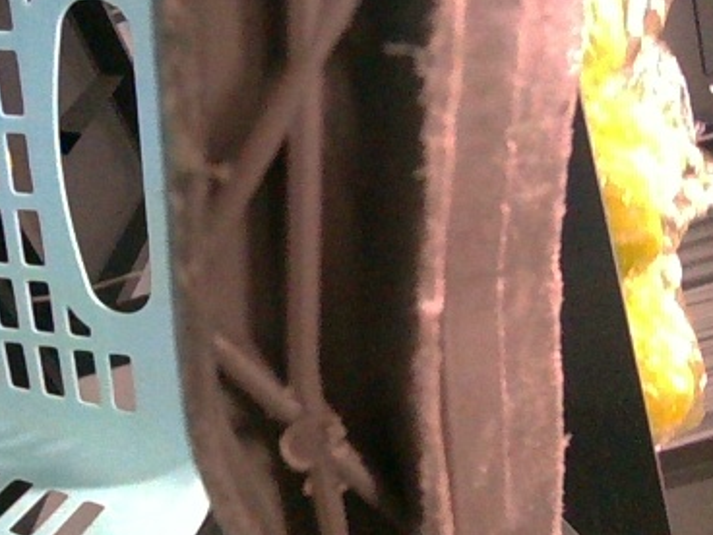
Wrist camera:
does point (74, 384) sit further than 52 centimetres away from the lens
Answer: no
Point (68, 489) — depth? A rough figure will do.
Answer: 28 centimetres
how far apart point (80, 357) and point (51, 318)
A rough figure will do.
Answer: 2 centimetres
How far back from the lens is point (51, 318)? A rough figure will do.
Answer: 29 centimetres
